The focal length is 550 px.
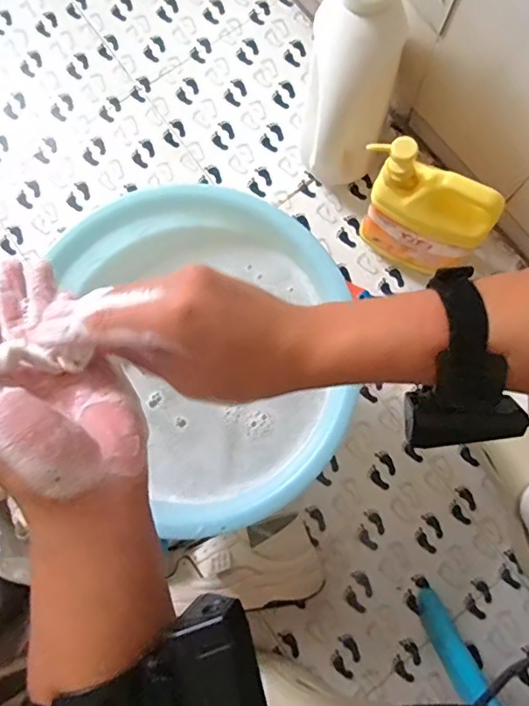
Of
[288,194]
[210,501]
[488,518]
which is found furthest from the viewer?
[288,194]

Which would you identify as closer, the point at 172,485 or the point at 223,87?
the point at 172,485

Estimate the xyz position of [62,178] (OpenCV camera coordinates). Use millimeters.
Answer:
(-322, -279, 865)

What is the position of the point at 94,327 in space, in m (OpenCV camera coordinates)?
(-0.089, -0.014, 0.292)

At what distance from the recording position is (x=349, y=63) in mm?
593

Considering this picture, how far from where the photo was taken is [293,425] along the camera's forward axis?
1.908ft

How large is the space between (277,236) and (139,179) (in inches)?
15.28

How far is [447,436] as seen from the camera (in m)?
0.34

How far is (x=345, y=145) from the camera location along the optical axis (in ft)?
2.26

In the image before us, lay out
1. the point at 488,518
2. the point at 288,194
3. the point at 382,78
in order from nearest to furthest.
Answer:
1. the point at 382,78
2. the point at 488,518
3. the point at 288,194

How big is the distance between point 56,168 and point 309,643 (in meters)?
0.79

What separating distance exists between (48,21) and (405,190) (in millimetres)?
710

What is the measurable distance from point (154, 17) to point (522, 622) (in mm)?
1076

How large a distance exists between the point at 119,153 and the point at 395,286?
48.8cm

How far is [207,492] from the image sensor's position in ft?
1.89

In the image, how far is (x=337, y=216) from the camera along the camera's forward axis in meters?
0.83

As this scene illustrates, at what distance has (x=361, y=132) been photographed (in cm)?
69.2

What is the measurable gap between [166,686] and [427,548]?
58.3cm

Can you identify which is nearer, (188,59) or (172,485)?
(172,485)

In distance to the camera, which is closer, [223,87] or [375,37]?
[375,37]

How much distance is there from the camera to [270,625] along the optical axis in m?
0.75

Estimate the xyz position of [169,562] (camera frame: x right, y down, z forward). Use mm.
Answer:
(-116, 254, 702)

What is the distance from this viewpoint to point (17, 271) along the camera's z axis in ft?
1.17
